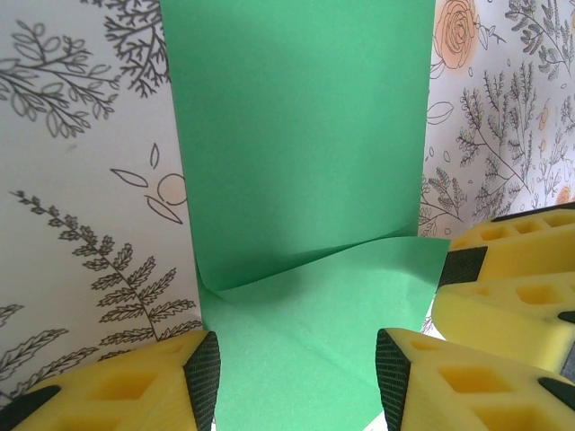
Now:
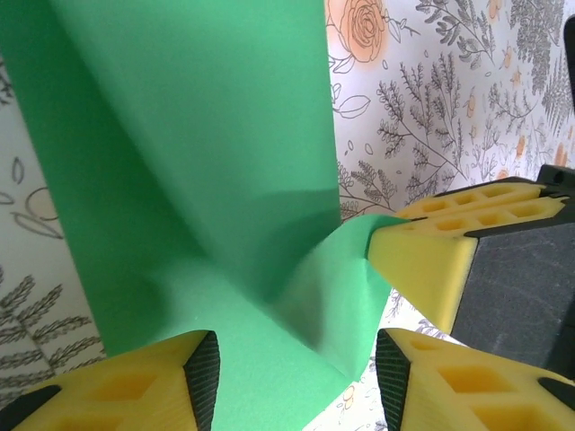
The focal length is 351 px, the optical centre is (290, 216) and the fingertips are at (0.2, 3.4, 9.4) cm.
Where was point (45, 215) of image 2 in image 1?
[171, 200]
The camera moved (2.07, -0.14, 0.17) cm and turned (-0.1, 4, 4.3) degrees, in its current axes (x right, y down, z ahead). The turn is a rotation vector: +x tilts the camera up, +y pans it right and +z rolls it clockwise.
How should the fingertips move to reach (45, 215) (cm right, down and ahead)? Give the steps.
Same point in image 1: (171, 200)
Lens distortion: small
Without the rotation = (171, 200) rotated by (0.1, -4, -4.3) degrees = (142, 209)
Parallax in x = 142 - 45 = 97 px
Pixels from centre = 142 - 290 = -148 px
Depth = (focal length * move right - pixels from centre * move ahead) / parallax = (351 * 2.07 - (-148) * 0.17) / 97 = (726.57 - (-25.16)) / 97 = 751.73 / 97 = 7.7 cm
Right of the camera = (x - centre x) * depth / focal length = (45 - 290) * 7.7 / 351 = -5.4 cm
Down from the camera = (y - centre y) * depth / focal length = (215 - 216) * 7.7 / 351 = 0.0 cm
From the fingertips = (right, down, depth) - fingertips = (-5.4, 0.0, 7.7) - (0.2, 3.4, 9.4) = (-5.6, -3.4, -1.7) cm
If I closed now, would that point be between the fingertips? no
